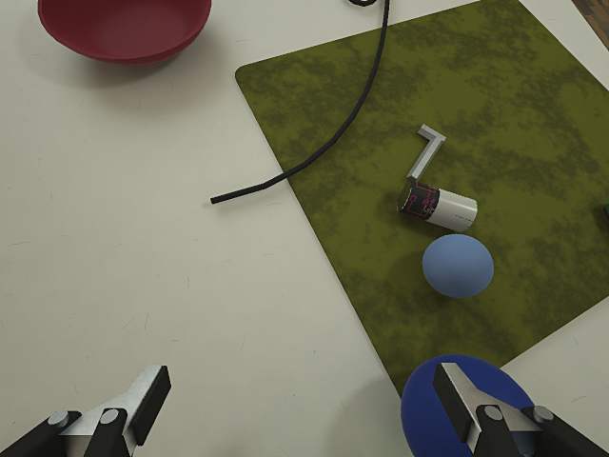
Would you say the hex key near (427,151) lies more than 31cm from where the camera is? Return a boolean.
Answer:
false
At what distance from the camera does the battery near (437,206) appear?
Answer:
about 21cm
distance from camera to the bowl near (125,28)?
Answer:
about 27cm
